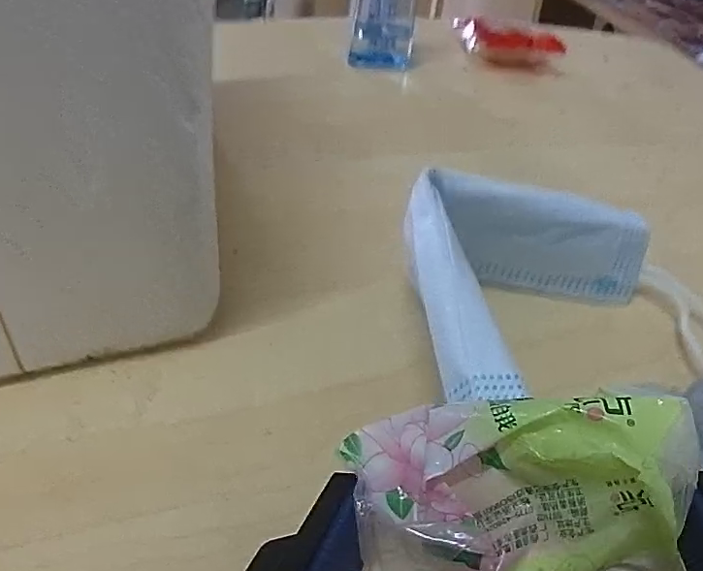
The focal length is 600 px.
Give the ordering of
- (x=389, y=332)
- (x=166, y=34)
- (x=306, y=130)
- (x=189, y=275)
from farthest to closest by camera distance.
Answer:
(x=306, y=130) > (x=389, y=332) > (x=189, y=275) > (x=166, y=34)

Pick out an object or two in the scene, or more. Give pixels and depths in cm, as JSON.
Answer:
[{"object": "folded face mask", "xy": [517, 244], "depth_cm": 20.3}, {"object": "green tissue packet", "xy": [517, 506], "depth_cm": 9.7}]

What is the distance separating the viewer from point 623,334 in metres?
0.201

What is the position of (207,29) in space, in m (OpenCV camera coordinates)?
(-0.038, -0.061, 0.133)

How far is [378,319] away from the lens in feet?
0.662

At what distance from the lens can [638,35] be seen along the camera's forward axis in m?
0.618

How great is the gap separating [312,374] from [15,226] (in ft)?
0.326

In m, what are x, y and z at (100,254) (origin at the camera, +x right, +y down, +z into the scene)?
(-0.070, -0.009, 0.155)

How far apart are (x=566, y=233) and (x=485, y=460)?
12.0 centimetres

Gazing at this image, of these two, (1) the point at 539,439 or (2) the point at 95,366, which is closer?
(1) the point at 539,439

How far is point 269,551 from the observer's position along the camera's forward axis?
9.2cm

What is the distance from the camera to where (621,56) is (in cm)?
46.1

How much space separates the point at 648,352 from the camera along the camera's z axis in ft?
0.639

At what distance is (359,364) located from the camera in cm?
18.6

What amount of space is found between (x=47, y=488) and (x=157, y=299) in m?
0.064

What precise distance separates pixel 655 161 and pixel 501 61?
0.453ft

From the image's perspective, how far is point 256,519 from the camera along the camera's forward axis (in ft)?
0.479

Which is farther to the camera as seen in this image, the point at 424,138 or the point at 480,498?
the point at 424,138
